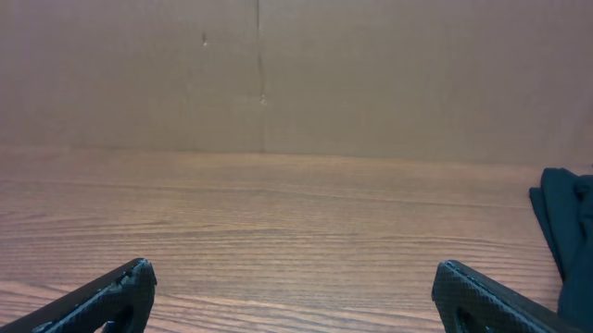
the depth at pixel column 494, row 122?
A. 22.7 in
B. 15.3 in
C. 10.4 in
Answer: A. 22.7 in
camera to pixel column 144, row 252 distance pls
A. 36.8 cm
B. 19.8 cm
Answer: A. 36.8 cm
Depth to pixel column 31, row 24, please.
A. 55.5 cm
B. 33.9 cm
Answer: A. 55.5 cm
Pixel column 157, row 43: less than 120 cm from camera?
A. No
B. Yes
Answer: B. Yes
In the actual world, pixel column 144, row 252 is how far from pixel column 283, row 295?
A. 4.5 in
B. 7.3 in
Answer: B. 7.3 in
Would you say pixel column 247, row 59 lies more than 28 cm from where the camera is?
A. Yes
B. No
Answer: A. Yes
